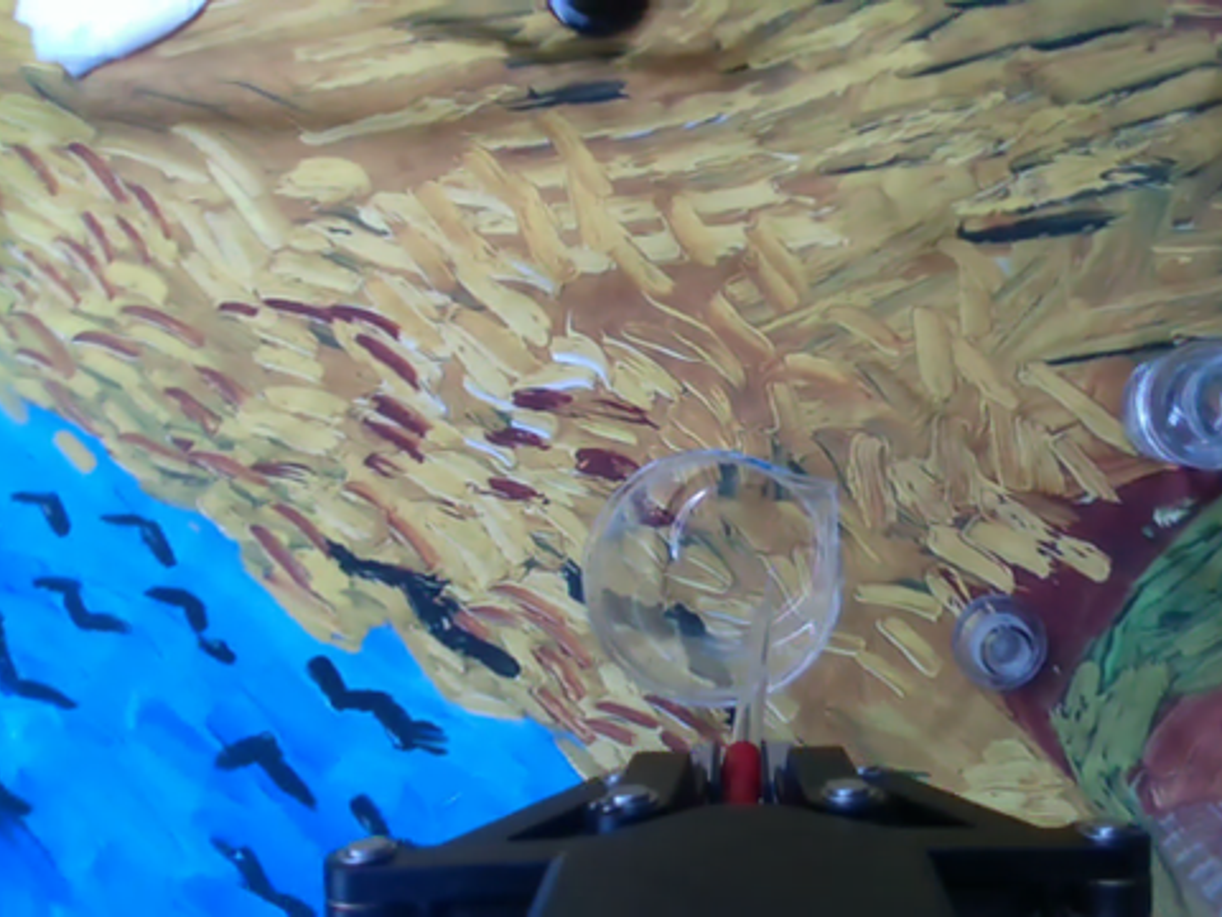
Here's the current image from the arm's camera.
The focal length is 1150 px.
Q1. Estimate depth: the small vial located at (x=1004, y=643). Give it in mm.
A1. 472 millimetres.

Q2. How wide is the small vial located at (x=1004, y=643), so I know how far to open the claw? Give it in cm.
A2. 3.9 centimetres.

